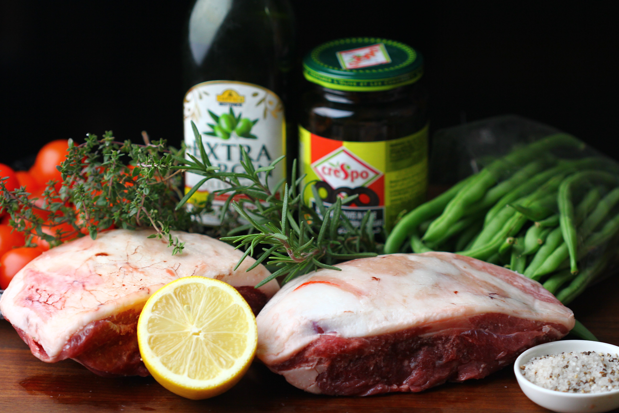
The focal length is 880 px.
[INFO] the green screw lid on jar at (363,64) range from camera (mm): 530
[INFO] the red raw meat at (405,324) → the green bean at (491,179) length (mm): 156
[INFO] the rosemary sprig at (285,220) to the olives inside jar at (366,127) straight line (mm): 107
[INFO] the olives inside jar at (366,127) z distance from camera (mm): 526
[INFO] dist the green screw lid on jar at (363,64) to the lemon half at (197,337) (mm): 206
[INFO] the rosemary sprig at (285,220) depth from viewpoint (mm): 445
